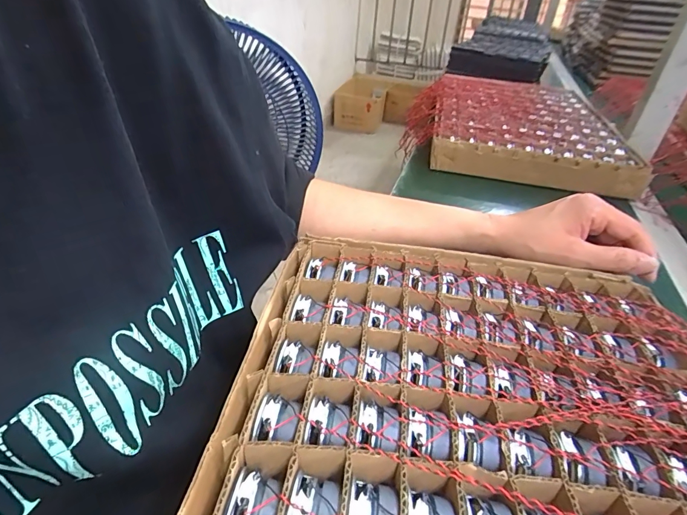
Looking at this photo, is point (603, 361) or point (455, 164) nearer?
point (603, 361)

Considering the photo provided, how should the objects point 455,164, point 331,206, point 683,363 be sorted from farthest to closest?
point 455,164 > point 331,206 > point 683,363

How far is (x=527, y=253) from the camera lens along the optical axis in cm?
34.9

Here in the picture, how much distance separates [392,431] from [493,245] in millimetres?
211

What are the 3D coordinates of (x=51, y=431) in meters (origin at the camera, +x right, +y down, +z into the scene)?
(-0.118, 0.070, 0.160)

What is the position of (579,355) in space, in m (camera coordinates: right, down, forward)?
(0.149, 0.062, 0.255)

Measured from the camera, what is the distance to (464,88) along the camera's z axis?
2.827 feet

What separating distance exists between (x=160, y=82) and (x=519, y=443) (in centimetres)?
26.3

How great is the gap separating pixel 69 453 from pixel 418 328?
7.76 inches

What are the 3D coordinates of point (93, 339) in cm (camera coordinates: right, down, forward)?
(-11.2, 3.7, 18.0)

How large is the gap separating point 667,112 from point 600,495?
62.1cm

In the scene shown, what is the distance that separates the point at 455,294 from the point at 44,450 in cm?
25.5

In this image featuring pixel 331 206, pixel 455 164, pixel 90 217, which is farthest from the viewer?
pixel 455 164

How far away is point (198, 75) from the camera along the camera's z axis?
0.751 ft

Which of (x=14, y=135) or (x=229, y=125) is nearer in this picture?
(x=14, y=135)

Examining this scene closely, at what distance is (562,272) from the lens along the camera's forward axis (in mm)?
328

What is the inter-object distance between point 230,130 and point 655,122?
62.5 centimetres

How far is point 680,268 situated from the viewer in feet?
1.395

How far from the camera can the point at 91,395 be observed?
17.4cm

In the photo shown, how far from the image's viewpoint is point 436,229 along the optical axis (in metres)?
0.377

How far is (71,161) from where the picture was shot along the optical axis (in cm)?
17.5

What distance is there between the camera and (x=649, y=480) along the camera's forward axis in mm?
191
